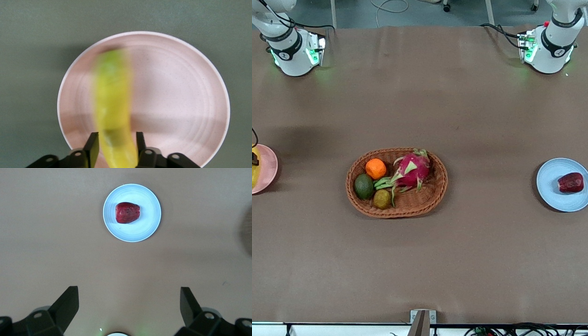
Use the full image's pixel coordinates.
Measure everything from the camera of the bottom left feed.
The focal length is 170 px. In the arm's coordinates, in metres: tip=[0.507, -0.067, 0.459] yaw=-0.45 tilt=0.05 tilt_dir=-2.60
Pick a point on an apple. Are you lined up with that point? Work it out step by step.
Apple: at (127, 212)
Spot straight below the gripper: (141, 232)
Error right in the picture ~ -0.040 m
Error up in the picture ~ 0.073 m
Picture right, in the arm's axes = (cos(yaw), sin(yaw)) = (cos(-0.45), sin(-0.45)) = (0.900, -0.435)
Picture up, in the arm's axes = (-sin(yaw), cos(yaw)) = (0.435, 0.900)
Move = error right * picture right + error up * picture up = -0.040 * (0.900, -0.435) + 0.073 * (0.435, 0.900) = (-0.004, 0.083) m
Goal = tip + move = (0.507, -0.067) + (-0.004, 0.083) = (0.503, 0.016) m
Length of the move = sqrt((-0.004)**2 + 0.083**2) = 0.083 m
Lined up (within 0.02 m)? 0.083 >= 0.02, so no
